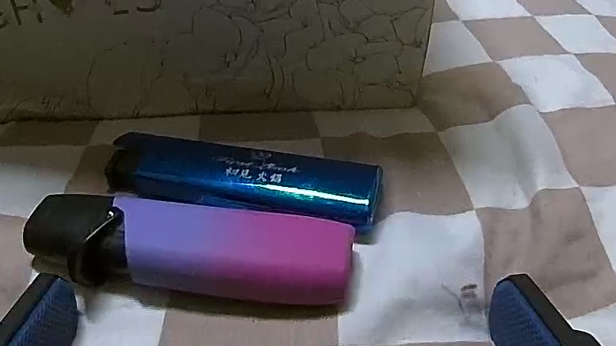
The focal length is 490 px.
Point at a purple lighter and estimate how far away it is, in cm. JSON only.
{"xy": [199, 249], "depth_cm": 10.5}
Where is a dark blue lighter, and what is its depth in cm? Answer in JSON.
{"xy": [151, 167], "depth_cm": 13.5}
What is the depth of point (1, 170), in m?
0.144
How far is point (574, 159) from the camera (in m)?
0.133
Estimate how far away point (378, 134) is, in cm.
15.7
